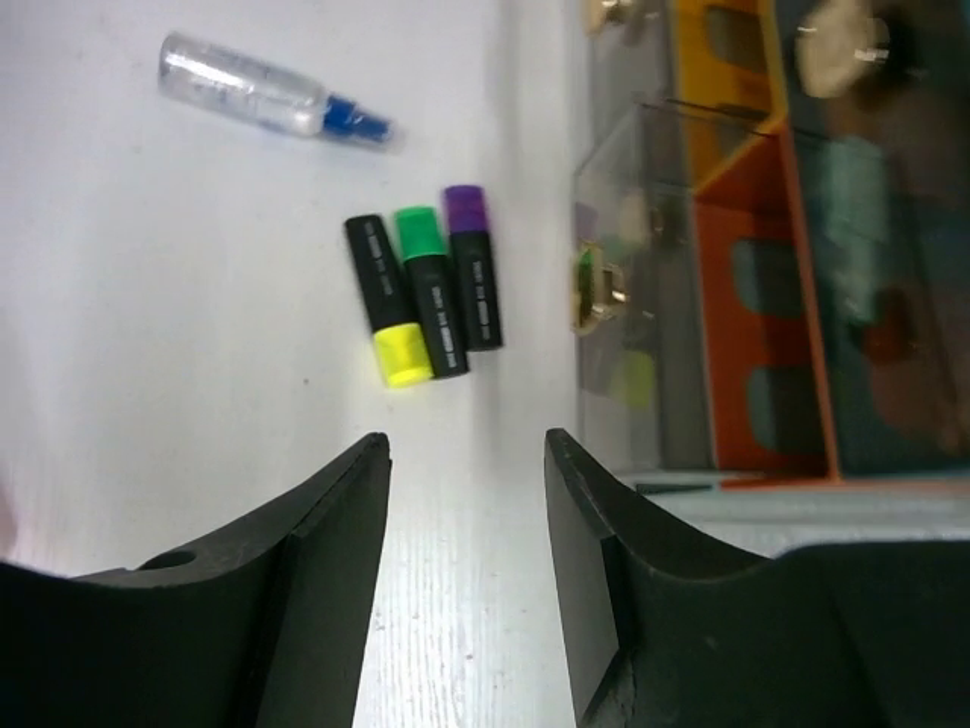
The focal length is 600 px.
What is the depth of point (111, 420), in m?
0.297
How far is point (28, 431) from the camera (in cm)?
28.5
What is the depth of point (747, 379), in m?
0.309
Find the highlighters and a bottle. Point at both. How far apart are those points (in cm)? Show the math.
Highlighters: pixel (425, 296), depth ≈ 34.8 cm
Bottle: pixel (265, 88), depth ≈ 34.3 cm
Gap in the image plane ≈ 15.1 cm
Depth gap = 34.8 − 34.3 = 0.5 cm
Total distance = √(gap in the image plane² + depth gap²) = √(15.1² + 0.5²) = 15.1 cm
